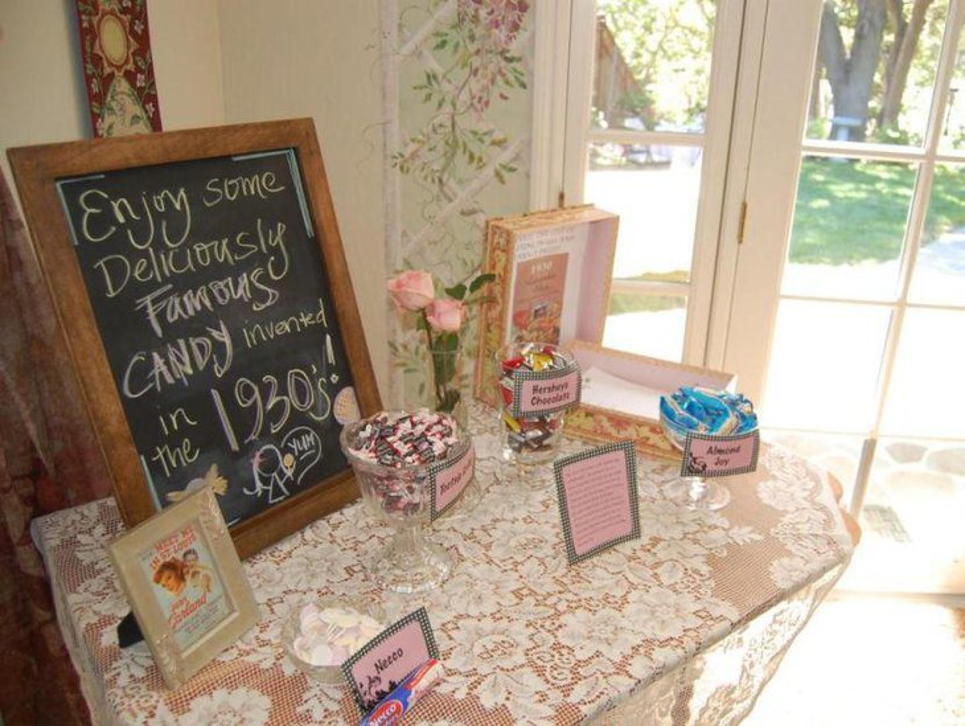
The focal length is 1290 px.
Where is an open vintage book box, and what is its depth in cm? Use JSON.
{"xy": [575, 318], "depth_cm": 210.1}
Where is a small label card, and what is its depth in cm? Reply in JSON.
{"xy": [598, 499], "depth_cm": 164.6}
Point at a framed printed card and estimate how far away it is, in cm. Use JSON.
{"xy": [185, 585], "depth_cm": 145.8}
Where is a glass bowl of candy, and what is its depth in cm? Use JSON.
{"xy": [403, 488], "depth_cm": 155.6}
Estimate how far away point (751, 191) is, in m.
2.448
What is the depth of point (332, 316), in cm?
173.9
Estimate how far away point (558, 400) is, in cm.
177.4
